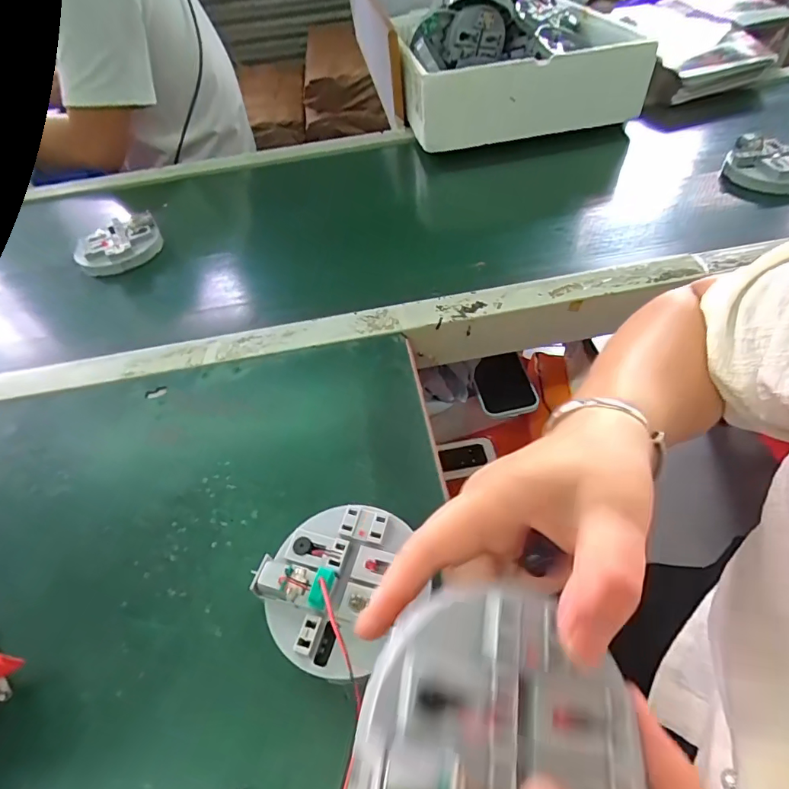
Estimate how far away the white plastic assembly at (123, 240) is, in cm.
59.5
